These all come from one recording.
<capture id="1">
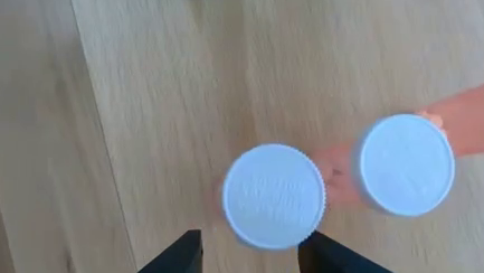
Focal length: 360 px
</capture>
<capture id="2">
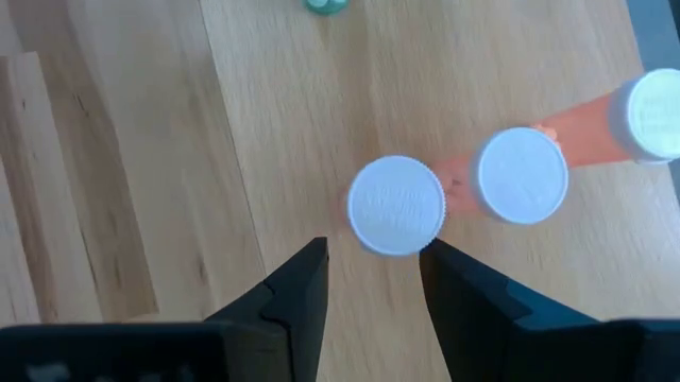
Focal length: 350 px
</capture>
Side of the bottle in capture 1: right.
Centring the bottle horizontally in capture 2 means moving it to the left.
